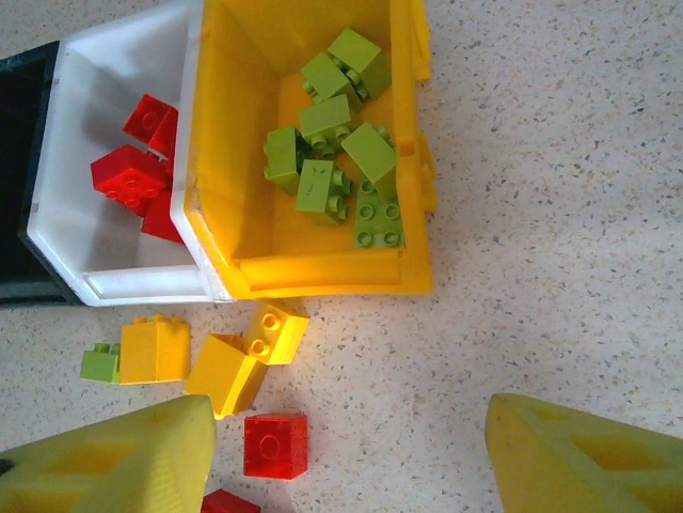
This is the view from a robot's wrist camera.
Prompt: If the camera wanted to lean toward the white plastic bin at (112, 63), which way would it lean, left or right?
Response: left

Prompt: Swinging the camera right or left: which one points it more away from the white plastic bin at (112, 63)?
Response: right

